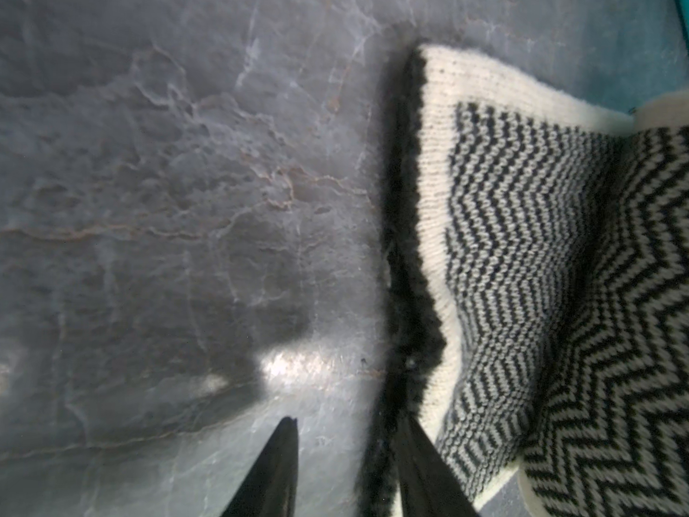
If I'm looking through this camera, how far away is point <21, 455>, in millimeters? About 71mm
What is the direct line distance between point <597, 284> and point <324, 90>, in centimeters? About 17.4cm
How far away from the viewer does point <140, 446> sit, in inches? About 3.3in
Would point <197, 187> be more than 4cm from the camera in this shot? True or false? True
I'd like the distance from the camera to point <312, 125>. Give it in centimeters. About 8.8cm
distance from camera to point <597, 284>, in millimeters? About 168mm
